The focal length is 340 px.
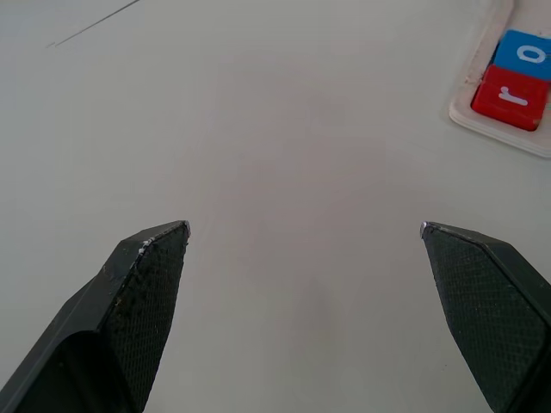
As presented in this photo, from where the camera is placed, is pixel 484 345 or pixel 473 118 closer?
pixel 484 345

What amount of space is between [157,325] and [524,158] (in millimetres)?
186

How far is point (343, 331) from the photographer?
0.121 meters

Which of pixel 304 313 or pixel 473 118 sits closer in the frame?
pixel 304 313

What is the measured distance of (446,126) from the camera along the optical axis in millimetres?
180

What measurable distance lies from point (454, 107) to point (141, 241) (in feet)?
0.586

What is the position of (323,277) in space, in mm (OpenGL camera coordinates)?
(19, -28, -137)

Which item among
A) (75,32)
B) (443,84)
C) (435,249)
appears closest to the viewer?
(435,249)

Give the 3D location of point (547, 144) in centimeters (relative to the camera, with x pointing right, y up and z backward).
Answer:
(13.7, 3.2, -16.8)

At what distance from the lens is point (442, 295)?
91 millimetres

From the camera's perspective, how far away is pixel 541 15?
0.209m

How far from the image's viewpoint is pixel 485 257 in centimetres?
7.1

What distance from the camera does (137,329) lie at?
66mm

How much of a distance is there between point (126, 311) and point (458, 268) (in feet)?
0.245

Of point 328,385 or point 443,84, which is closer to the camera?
point 328,385

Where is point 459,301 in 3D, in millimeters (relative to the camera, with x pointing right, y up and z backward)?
(44, -23, -81)

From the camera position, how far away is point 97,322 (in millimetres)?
56

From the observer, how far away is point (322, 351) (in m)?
0.119

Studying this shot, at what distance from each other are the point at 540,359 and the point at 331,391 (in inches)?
2.70

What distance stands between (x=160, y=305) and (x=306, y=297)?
7.0 centimetres

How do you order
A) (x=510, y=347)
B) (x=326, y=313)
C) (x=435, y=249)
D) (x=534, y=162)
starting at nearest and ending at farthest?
(x=510, y=347), (x=435, y=249), (x=326, y=313), (x=534, y=162)

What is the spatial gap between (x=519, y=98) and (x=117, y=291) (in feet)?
0.673

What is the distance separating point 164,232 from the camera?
3.25 inches
